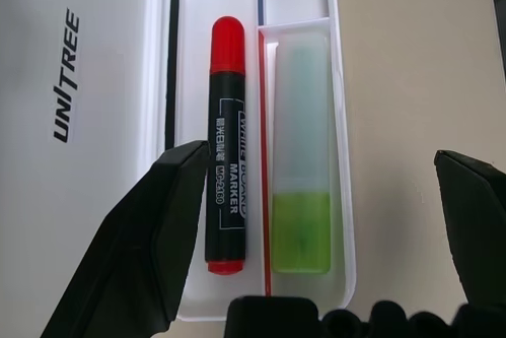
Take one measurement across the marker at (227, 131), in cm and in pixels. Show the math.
Physical size ≈ 12.3 cm
Opposite edges: (224, 274), (230, 17)
Size in the image = √((230 − 224)² + (274 − 17)²) = 257 px
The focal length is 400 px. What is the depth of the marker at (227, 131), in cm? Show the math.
Depth = focal length × physical size ÷ size in the image = 400 × 12.3 ÷ 257 = 19.1 cm
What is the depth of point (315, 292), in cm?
17.4
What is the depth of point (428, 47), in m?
0.19
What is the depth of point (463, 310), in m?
0.07
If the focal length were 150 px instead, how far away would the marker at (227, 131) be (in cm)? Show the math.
Depth = focal length × physical size ÷ size in the image = 150 × 12.3 ÷ 257 = 7.2 cm
